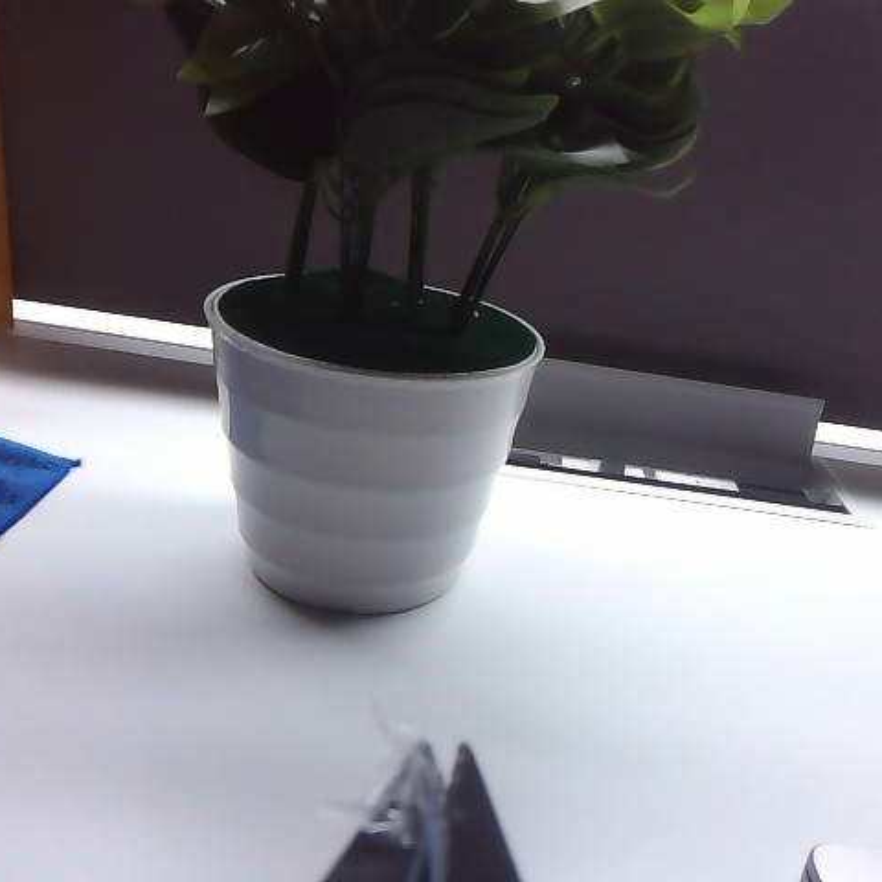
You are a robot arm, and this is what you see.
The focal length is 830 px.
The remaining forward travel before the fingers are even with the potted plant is twenty-four centimetres.
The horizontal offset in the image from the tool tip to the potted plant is five centimetres left.
